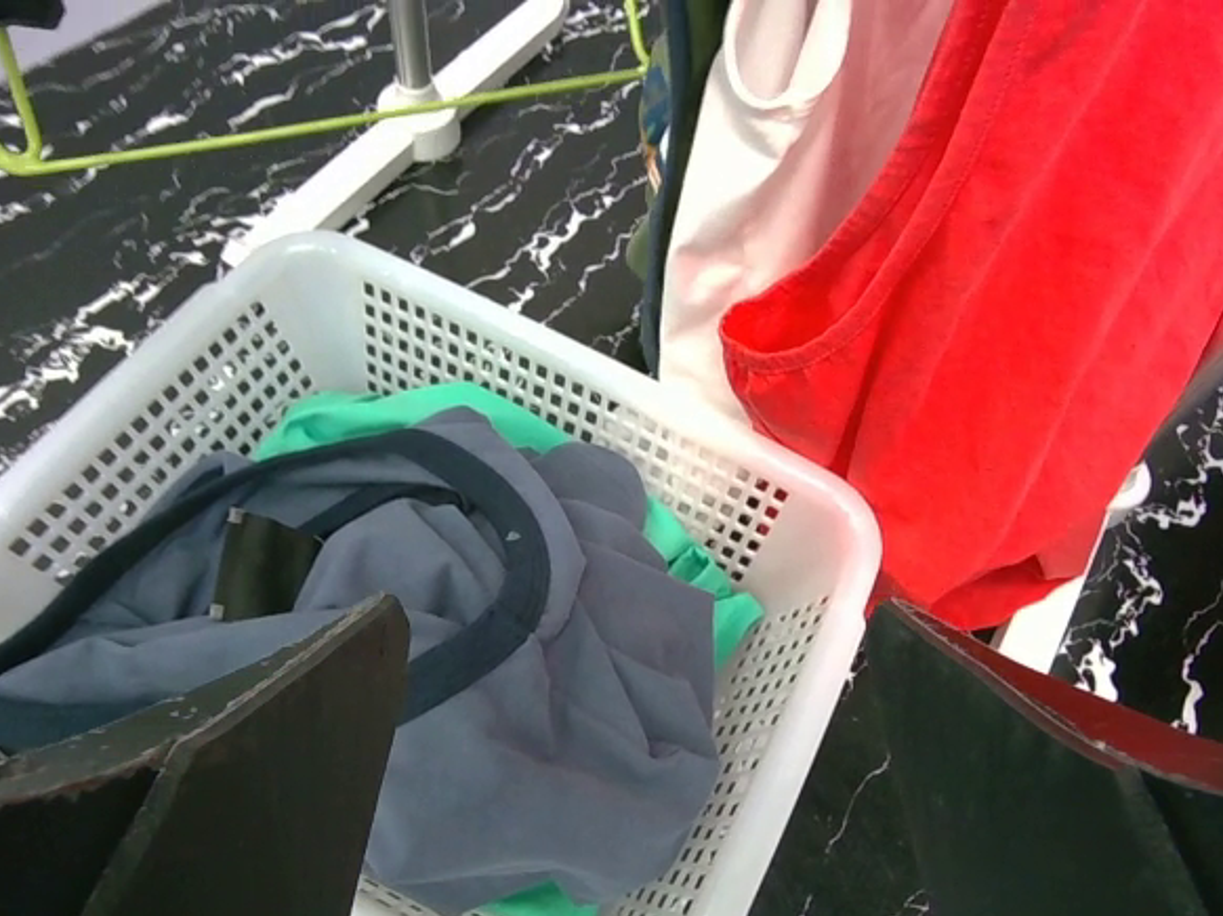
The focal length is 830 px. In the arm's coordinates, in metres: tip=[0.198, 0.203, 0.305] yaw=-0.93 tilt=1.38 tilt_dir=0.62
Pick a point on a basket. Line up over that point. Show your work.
Basket: at (797, 505)
Going straight down, the gripper lands at: (599, 782)
Offset right in the picture ≈ 0.095 m
Offset up in the picture ≈ 0.140 m
Picture right, in the arm's axes = (cos(yaw), sin(yaw)) = (cos(-0.93), sin(-0.93)) = (0.598, -0.802)
Picture up, in the arm's axes = (-sin(yaw), cos(yaw)) = (0.802, 0.598)
Move = offset right · picture right + offset up · picture up = 0.095 · (0.598, -0.802) + 0.140 · (0.802, 0.598) = (0.169, 0.008) m
Target = tip + move = (0.198, 0.203) + (0.169, 0.008) = (0.367, 0.211) m
Length of the move = √(0.169² + 0.008²) = 0.169 m
Lined up before moving (within 0.02 m)? 0.169 ≥ 0.02, so no
